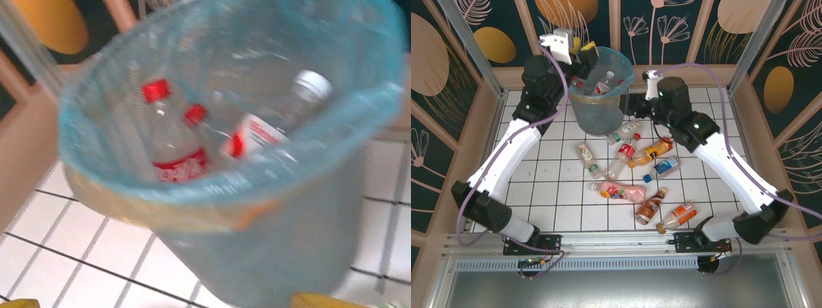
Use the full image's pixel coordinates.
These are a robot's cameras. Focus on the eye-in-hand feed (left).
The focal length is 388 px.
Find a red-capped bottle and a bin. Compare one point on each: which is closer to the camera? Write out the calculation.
Red-capped bottle: pixel (169, 146), depth ~ 43.5 cm
Bin: pixel (262, 238), depth ~ 29.8 cm
Depths: 29.8 < 43.5
Answer: bin
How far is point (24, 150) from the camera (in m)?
0.829
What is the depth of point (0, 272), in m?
0.665
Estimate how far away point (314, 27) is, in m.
0.337
